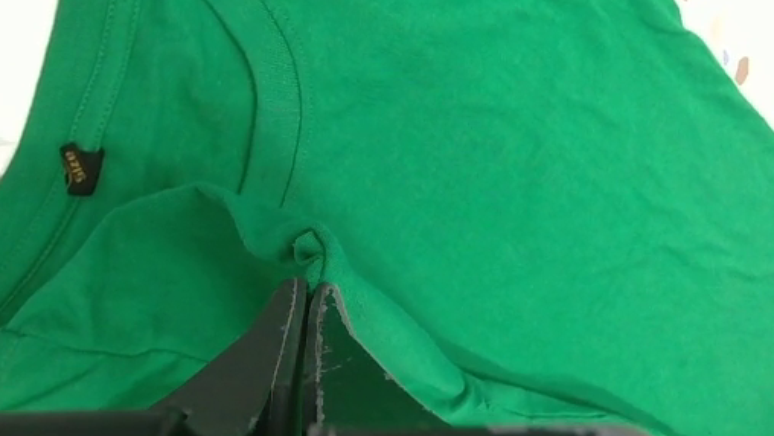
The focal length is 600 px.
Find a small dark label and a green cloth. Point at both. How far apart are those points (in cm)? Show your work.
Small dark label: at (83, 166), depth ≈ 20.4 cm
Green cloth: at (384, 61), depth ≈ 25.4 cm
Gap in the image plane ≈ 11.7 cm
Depth gap = 25.4 - 20.4 = 5.0 cm
Distance = √(gap in the image plane² + depth gap²) = √(11.7² + 5.0²) = 12.7 cm
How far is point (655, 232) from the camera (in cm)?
35.5
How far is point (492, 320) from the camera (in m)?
0.309
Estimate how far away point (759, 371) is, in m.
0.437
